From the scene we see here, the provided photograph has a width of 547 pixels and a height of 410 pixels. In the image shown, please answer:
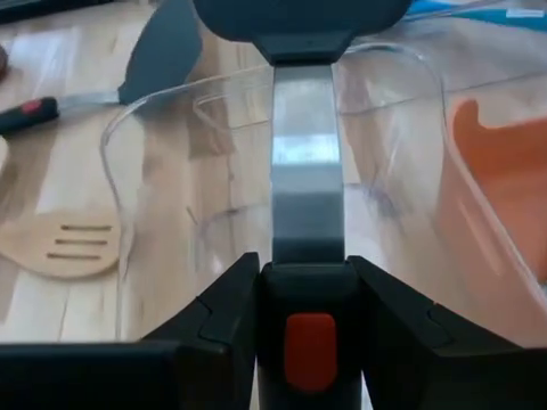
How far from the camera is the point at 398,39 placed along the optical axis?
1.186ft

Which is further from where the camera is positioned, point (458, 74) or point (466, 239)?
point (458, 74)

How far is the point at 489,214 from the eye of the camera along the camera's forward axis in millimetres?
165

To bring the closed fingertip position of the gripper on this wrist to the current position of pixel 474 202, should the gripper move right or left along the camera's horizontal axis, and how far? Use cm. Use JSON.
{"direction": "right", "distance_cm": 8.6}

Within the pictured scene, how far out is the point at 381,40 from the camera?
0.363 m

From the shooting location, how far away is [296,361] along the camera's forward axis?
0.278 feet

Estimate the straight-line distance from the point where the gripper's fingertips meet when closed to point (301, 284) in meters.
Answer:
0.022

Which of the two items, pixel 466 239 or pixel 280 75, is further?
pixel 466 239

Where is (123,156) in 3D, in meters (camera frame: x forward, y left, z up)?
(0.323, 0.131, 0.042)

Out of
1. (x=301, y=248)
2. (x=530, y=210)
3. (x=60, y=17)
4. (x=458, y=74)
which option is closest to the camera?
(x=301, y=248)

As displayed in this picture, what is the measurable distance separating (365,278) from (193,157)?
250 millimetres

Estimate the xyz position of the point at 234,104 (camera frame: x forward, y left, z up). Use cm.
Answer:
(34.2, 3.6, 9.3)

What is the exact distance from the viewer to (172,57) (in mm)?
313

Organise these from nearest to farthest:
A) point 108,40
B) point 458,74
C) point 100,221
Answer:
point 100,221
point 458,74
point 108,40

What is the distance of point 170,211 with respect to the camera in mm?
286

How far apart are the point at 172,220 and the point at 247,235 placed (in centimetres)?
6.1

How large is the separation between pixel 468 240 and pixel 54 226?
11.35 inches

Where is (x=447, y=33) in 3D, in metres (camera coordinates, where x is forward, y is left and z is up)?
(0.356, -0.166, 0.164)

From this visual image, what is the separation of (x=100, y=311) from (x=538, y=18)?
0.407 meters

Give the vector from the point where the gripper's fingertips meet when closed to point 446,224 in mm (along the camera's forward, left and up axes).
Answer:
(129, -101, 6)

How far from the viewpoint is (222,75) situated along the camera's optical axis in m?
0.362

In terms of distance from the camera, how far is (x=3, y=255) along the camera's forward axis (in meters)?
0.277

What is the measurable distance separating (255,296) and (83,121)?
0.339 meters

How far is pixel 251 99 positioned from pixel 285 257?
272mm

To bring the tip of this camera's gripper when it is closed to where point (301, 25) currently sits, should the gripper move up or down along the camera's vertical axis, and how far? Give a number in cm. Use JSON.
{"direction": "up", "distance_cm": 7.0}

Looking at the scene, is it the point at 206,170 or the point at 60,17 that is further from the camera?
the point at 60,17

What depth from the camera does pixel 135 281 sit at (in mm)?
258
